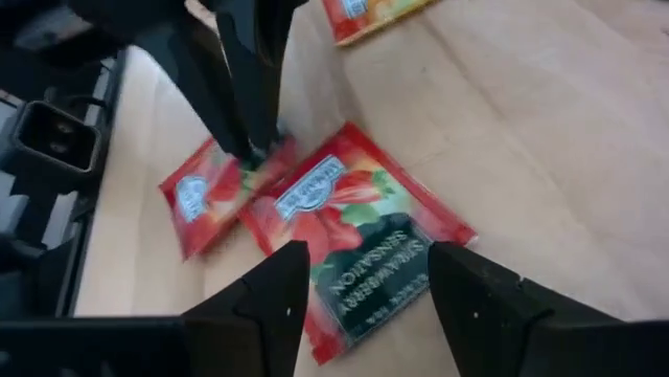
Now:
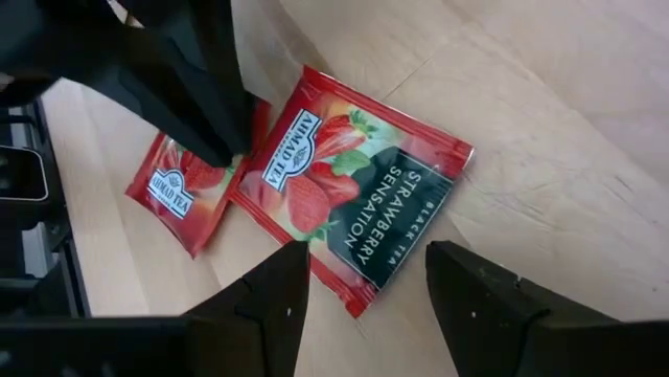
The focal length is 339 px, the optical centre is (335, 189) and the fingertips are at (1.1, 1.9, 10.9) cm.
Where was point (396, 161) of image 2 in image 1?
[404, 227]
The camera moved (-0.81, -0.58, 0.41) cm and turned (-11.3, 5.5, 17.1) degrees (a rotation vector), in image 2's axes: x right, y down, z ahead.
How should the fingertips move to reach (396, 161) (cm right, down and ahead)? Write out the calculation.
Same point in image 1: (404, 227)
Lens distortion: small
Without the rotation = (404, 227) rotated by (11.3, -5.5, -17.1) degrees = (369, 144)
Disparity in x = 369 − 396 = -27 px
Pixels from centre = 369 − 335 = 34 px
Depth = (focal length × move right − pixels from centre × move ahead) / disparity = (339 × (-0.81) − 34 × 0.41) / (-27) = (-274.59 − 13.94) / (-27) = -288.53 / (-27) = 10.7 cm
Right of the camera = (x − centre x) × depth / focal length = (396 − 335) × 10.7 / 339 = 1.9 cm
Down from the camera = (y − centre y) × depth / focal length = (161 − 189) × 10.7 / 339 = -0.9 cm
Offset = (right, down, depth) − fingertips = (1.9, -0.9, 10.7) − (1.1, 1.9, 10.9) = (0.8, -2.8, -0.2) cm
Between the fingers? no
